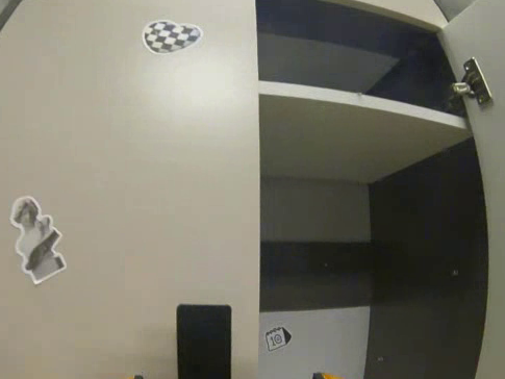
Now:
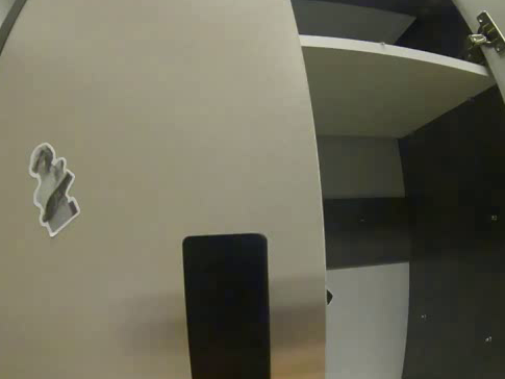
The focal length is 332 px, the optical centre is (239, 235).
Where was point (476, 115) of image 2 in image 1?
[452, 164]
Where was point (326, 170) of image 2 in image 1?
[292, 211]
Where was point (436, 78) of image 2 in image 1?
[411, 129]
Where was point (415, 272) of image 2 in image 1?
[375, 316]
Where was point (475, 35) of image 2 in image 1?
[458, 84]
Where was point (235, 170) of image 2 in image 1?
[189, 231]
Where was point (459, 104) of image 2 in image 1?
[433, 154]
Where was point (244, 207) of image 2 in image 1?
[195, 270]
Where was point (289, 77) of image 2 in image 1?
[254, 133]
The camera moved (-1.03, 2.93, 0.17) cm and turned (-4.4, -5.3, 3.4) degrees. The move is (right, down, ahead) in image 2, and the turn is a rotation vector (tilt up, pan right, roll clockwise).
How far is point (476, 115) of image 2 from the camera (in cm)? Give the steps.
In image 1: (452, 164)
Lens distortion: too large to triangulate
Depth ~ 29.3 cm
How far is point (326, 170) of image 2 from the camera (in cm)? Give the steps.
In image 1: (292, 211)
Lens distortion: too large to triangulate
Depth ~ 50.8 cm
